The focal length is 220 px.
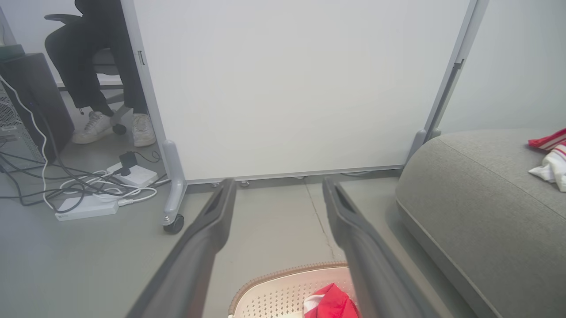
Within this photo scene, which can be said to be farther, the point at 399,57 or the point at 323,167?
the point at 323,167

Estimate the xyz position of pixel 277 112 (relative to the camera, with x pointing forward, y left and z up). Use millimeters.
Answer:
(689, 12, 128)

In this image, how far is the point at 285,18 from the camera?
551 mm

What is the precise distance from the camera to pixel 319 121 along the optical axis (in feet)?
2.40

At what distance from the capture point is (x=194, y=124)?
2.166 ft

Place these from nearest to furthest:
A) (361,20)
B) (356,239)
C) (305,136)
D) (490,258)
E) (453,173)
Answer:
(356,239) → (490,258) → (453,173) → (361,20) → (305,136)

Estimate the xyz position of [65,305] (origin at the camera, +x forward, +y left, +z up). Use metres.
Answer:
(0.466, 0.503, -0.359)

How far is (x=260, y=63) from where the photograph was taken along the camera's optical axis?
0.60 meters

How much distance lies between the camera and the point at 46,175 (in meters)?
0.87

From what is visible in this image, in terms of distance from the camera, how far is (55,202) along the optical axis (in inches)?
28.80

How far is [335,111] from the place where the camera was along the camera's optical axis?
0.72 meters

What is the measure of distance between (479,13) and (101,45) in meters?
1.55

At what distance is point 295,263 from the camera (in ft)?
1.91

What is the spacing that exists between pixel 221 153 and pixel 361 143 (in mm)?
514

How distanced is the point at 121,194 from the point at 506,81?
1.50 metres

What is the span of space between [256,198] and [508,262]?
0.67 metres

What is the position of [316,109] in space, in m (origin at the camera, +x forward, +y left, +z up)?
(0.709, -0.117, 0.141)

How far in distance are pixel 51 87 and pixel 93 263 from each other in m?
1.08

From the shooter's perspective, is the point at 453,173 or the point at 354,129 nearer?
the point at 453,173

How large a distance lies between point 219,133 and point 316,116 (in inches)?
12.68

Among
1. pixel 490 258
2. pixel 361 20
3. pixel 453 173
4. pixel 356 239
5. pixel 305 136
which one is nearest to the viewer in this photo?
pixel 356 239

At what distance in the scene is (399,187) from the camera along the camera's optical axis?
0.64m
